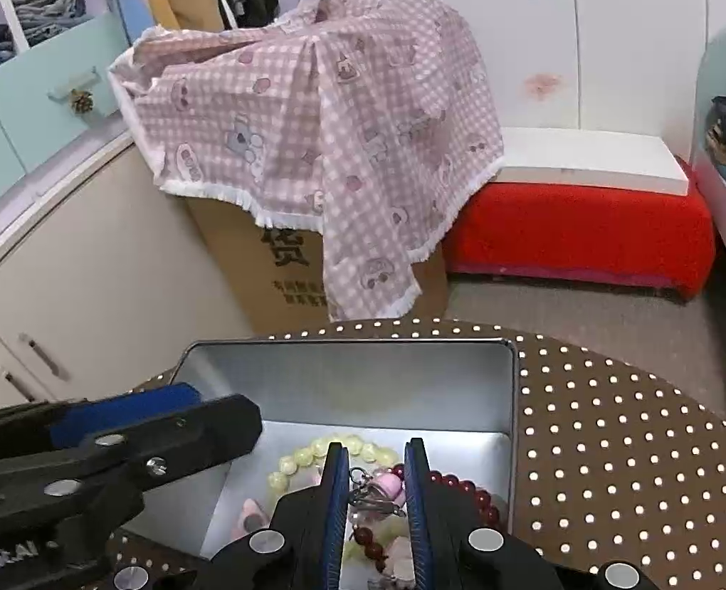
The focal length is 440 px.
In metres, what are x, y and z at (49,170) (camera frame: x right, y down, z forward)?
(-0.628, -0.275, 0.701)

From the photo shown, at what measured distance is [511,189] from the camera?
1054 mm

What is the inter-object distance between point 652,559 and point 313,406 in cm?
17.3

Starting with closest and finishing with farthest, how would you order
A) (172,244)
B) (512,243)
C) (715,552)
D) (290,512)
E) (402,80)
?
(290,512) < (715,552) < (402,80) < (172,244) < (512,243)

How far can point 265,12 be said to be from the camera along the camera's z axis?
3.492 feet

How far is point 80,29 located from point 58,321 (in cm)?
63.1

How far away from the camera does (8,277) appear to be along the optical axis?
21.77 inches

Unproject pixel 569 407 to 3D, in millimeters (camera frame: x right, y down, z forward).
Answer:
(102, 53, 194)

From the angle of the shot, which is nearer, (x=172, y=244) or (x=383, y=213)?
(x=383, y=213)

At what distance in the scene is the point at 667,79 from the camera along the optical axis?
0.956 m

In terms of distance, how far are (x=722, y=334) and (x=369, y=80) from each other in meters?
1.135

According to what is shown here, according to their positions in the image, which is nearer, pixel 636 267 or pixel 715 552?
pixel 715 552

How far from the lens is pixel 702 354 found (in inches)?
36.32

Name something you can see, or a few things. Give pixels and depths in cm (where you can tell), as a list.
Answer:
- dark red bead bracelet [466, 489]
- pink-and-silver charm [374, 496]: 17.3 cm

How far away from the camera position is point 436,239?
92.4 centimetres

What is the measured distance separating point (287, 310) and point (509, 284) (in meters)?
0.667

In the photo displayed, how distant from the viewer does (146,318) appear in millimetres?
848

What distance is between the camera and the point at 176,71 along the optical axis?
0.719 m
